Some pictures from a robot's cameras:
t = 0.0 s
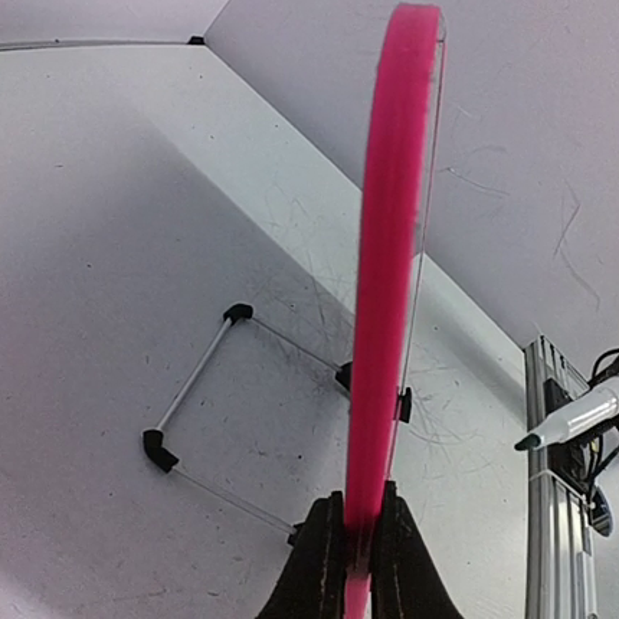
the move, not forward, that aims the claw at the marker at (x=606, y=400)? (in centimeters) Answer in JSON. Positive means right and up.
{"right_cm": 6.4, "up_cm": 0.5}
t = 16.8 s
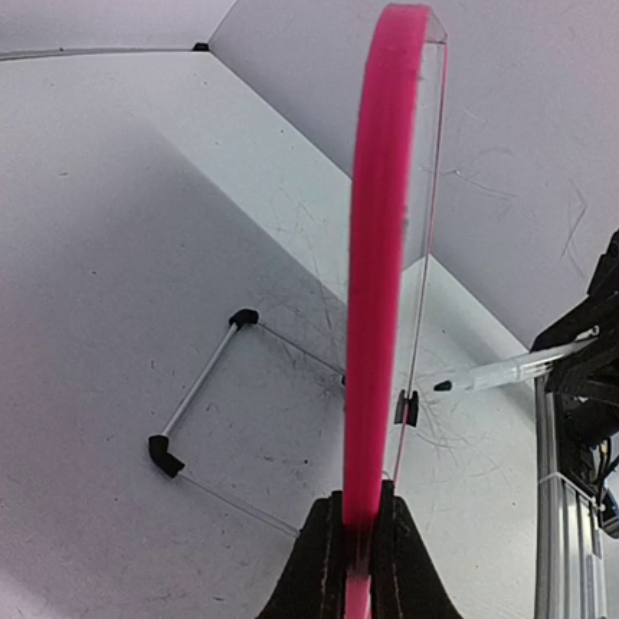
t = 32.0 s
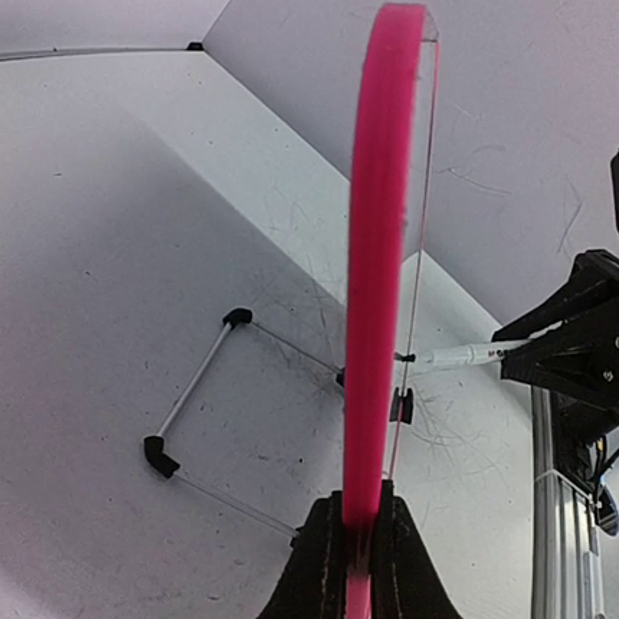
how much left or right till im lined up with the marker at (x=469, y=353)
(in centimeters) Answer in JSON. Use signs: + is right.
{"right_cm": 5.0}
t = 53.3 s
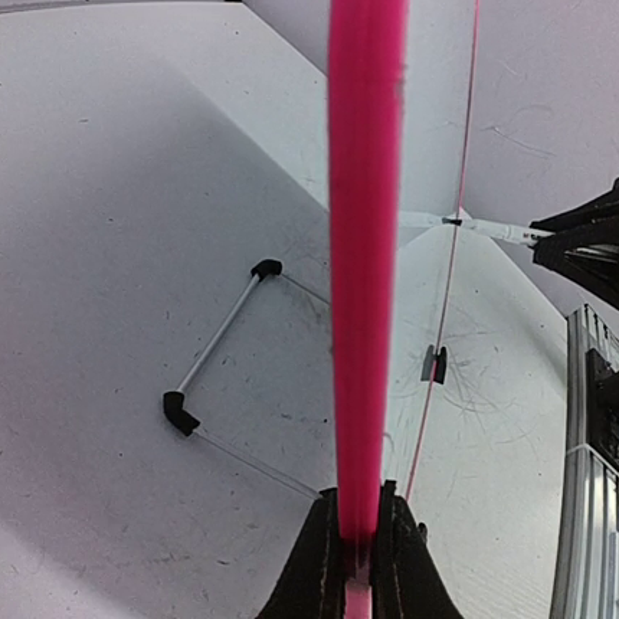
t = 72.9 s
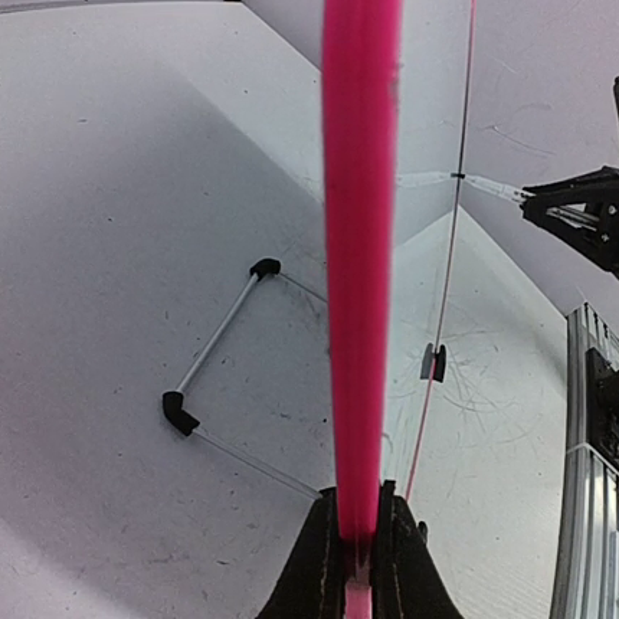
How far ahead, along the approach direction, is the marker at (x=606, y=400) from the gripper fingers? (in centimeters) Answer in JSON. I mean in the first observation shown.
{"estimate_cm": 2.6}
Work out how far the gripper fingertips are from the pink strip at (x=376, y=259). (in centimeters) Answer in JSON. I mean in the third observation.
{"estimate_cm": 6.2}
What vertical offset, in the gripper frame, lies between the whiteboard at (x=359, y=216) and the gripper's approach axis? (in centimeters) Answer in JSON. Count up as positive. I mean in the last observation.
{"up_cm": 7.1}
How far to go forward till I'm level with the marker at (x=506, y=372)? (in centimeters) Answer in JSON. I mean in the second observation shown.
{"estimate_cm": 7.8}
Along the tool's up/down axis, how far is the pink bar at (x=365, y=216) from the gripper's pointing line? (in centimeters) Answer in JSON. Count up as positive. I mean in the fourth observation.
{"up_cm": 7.1}
